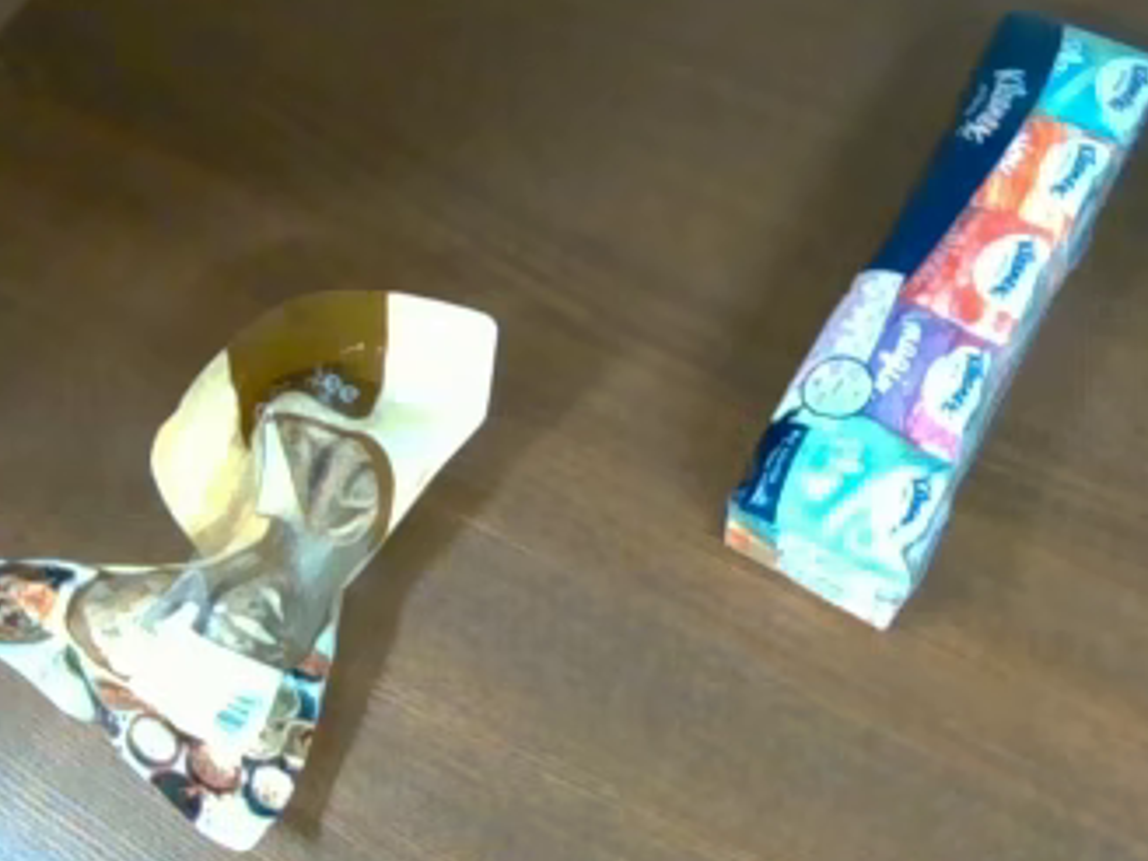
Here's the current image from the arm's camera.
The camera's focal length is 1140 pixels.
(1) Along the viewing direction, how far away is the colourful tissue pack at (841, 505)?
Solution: It's roughly 15.7 inches from the lens.
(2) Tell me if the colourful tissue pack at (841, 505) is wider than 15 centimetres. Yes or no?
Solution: No.
